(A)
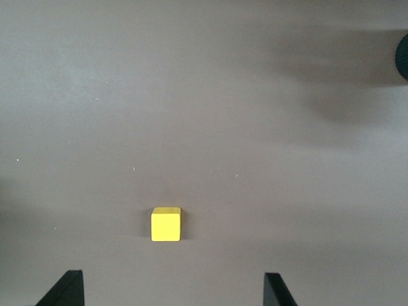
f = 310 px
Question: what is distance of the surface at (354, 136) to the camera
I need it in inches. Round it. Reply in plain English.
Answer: Its depth is about 22 inches.

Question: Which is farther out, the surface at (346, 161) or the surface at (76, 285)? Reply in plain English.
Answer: The surface at (346, 161), it's more distant.

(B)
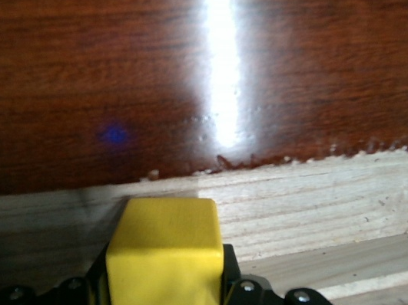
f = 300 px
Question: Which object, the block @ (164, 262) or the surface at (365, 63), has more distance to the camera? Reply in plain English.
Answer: The block @ (164, 262), I'd say.

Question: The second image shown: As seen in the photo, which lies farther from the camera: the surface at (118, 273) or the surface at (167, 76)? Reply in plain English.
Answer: The more distant is the surface at (118, 273).

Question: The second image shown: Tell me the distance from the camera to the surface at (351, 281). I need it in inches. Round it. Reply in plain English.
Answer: Its depth is about 7 inches.

